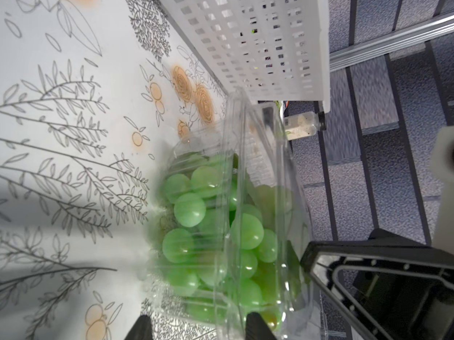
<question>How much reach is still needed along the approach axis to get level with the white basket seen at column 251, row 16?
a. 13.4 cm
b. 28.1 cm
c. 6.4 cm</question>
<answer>a. 13.4 cm</answer>
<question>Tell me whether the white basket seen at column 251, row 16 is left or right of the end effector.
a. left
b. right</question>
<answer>b. right</answer>
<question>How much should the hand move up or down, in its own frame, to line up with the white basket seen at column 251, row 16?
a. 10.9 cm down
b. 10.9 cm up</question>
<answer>b. 10.9 cm up</answer>
